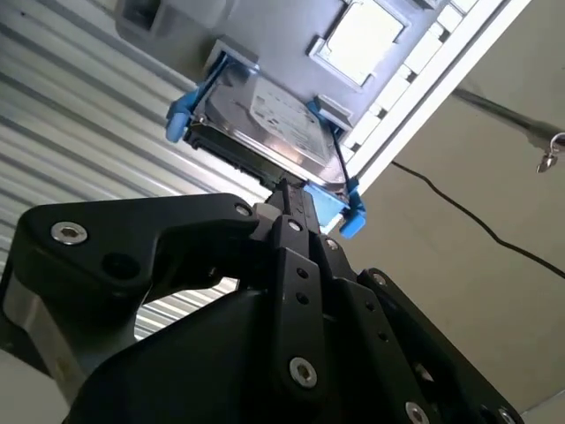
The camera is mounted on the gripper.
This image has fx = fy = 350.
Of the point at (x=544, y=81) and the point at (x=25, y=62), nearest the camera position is the point at (x=25, y=62).
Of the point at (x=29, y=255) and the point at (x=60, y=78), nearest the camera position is the point at (x=29, y=255).
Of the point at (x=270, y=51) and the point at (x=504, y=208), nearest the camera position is the point at (x=270, y=51).
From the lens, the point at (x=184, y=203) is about 9.9 cm away.
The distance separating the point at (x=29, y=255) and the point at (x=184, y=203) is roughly 4.1 cm.
